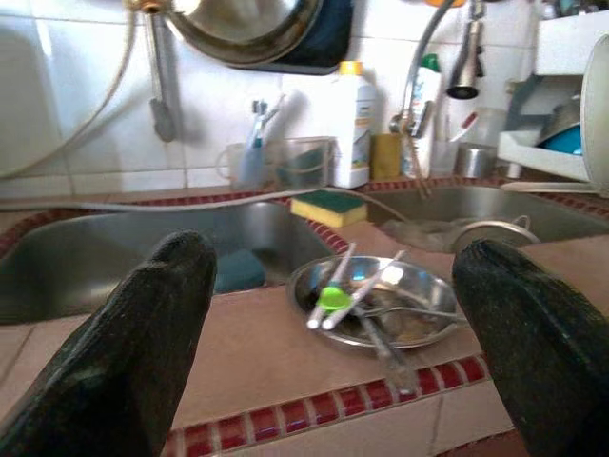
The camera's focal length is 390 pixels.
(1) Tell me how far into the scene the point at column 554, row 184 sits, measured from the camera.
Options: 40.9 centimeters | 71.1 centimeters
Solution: 71.1 centimeters
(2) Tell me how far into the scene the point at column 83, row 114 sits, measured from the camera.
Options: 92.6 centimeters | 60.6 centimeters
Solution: 60.6 centimeters
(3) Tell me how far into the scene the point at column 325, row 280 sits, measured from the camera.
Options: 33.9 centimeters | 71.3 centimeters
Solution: 33.9 centimeters
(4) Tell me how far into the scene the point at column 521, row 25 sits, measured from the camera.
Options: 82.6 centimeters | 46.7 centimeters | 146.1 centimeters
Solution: 82.6 centimeters
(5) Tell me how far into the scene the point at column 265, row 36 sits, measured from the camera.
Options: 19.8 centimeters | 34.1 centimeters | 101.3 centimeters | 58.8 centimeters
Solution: 58.8 centimeters
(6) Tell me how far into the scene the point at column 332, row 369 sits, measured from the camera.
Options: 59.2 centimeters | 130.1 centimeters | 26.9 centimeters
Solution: 26.9 centimeters
